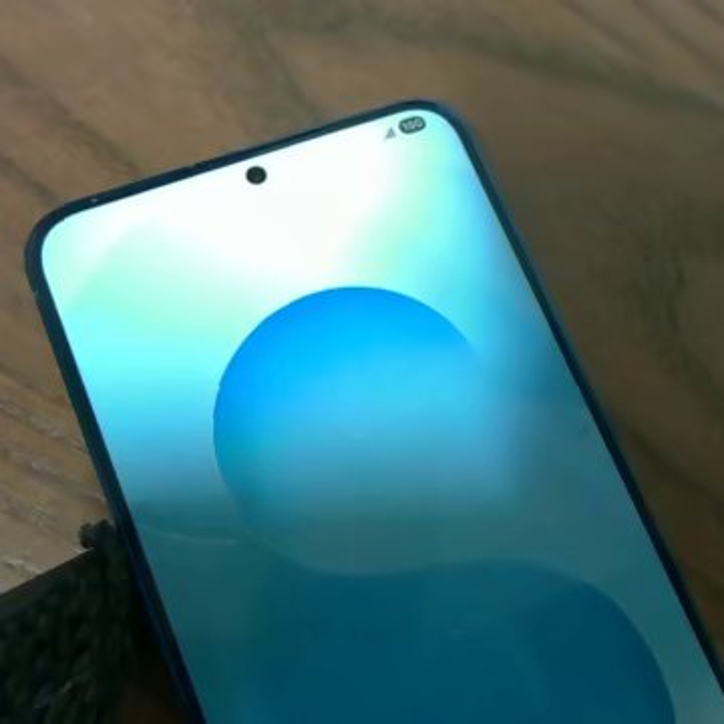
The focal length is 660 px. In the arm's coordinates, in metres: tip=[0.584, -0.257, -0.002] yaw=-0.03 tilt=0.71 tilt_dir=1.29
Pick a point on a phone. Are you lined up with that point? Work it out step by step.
Phone: pixel (350, 421)
Going straight down, the gripper lands at: (448, 593)
Gap right in the image ≈ -0.016 m
Gap up in the image ≈ 0.025 m
Image right, in the arm's axes = (cos(yaw), sin(yaw)) = (cos(-0.03), sin(-0.03)) = (1.000, -0.030)
Image up, in the arm's axes = (-sin(yaw), cos(yaw)) = (0.030, 1.000)
Move = gap right × image right + gap up × image up = -0.016 × (1.000, -0.030) + 0.025 × (0.030, 1.000) = (-0.015, 0.025) m
Target = tip + move = (0.584, -0.257) + (-0.015, 0.025) = (0.569, -0.232) m
Length of the move = √((-0.015)² + 0.025²) = 0.029 m
Lined up (within 0.02 m)? 0.029 ≥ 0.02, so no
